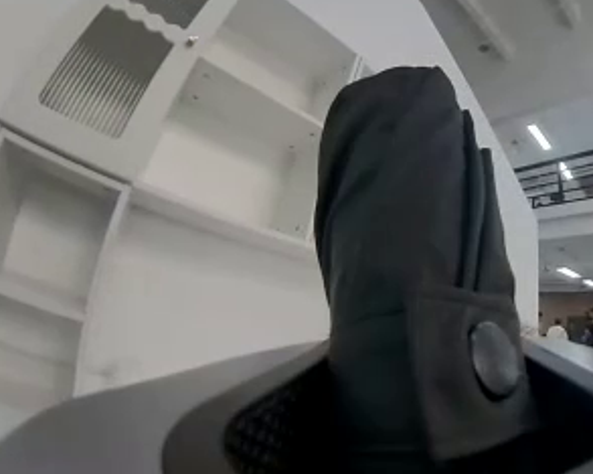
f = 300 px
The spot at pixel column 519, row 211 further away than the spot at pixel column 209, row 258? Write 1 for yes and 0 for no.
1
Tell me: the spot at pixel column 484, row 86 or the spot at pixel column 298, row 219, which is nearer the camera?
spot at pixel column 298, row 219
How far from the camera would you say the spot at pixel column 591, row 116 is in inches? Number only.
137.3
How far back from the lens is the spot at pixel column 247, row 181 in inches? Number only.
37.5
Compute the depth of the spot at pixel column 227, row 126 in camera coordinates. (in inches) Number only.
36.4
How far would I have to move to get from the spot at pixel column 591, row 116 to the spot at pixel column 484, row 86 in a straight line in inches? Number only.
89.0
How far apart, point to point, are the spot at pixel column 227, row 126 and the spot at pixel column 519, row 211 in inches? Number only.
82.3
